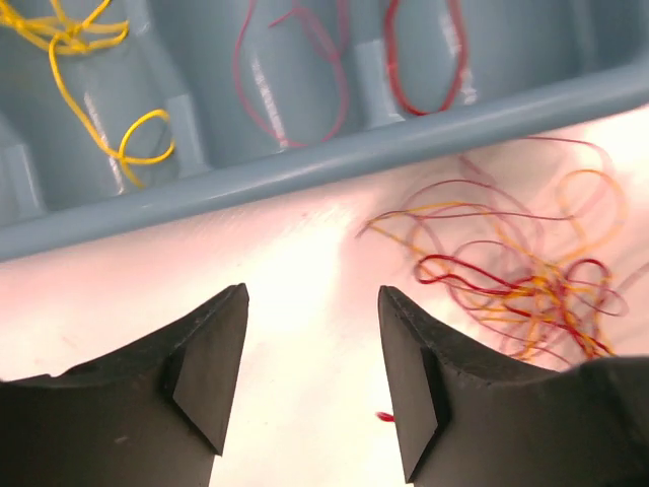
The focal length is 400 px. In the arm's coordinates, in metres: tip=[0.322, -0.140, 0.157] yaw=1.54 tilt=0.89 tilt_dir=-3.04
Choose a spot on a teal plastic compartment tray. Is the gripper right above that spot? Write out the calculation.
Teal plastic compartment tray: at (555, 63)
Spot straight below the gripper: (352, 268)
Gap right in the image ≈ 0.125 m
Gap up in the image ≈ 0.124 m
Image right, in the arm's axes = (cos(yaw), sin(yaw)) = (cos(1.54), sin(1.54)) = (0.031, 1.000)
Image up, in the arm's axes = (-sin(yaw), cos(yaw)) = (-1.000, 0.031)
Move = gap right * image right + gap up * image up = 0.125 * (0.031, 1.000) + 0.124 * (-1.000, 0.031) = (-0.120, 0.129) m
New position = tip + move = (0.322, -0.140) + (-0.120, 0.129) = (0.202, -0.011) m
Distance to move = sqrt((-0.120)^2 + 0.129^2) = 0.176 m
Lined up (within 0.02 m)? 0.176 >= 0.02, so no
